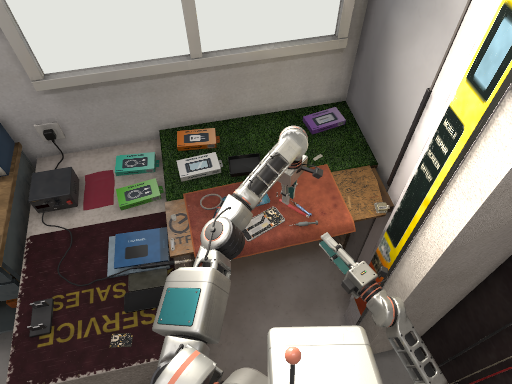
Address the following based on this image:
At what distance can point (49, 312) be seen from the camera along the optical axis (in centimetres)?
121.9

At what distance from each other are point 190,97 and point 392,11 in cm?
75.8

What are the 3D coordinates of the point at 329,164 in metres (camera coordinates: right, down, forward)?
(0.277, -0.104, 1.506)

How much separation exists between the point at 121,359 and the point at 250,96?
1032 mm

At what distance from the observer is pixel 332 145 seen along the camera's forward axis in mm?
1563

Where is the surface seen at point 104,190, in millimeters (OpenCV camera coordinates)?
(-570, -6, 1503)

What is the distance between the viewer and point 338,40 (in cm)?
141.4

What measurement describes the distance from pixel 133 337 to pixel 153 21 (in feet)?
3.180

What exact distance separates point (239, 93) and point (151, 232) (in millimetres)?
631

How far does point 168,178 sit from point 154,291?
422 mm

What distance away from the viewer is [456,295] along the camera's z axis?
132.1cm

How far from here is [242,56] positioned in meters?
1.382

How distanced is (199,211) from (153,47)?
56.8 cm

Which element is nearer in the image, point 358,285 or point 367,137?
point 358,285

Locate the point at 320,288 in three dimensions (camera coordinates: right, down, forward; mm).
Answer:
(324, 484, 2003)

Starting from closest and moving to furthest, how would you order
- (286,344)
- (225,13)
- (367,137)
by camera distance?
(286,344)
(225,13)
(367,137)

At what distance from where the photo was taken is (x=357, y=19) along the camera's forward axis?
55.47 inches

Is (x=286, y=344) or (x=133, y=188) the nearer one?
(x=286, y=344)

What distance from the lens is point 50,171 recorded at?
1.451 m

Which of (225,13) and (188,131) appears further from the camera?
(188,131)

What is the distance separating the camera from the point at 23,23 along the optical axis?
3.845 feet

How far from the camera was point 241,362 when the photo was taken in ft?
5.909

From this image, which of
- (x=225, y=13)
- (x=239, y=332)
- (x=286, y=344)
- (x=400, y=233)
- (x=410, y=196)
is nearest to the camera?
(x=286, y=344)
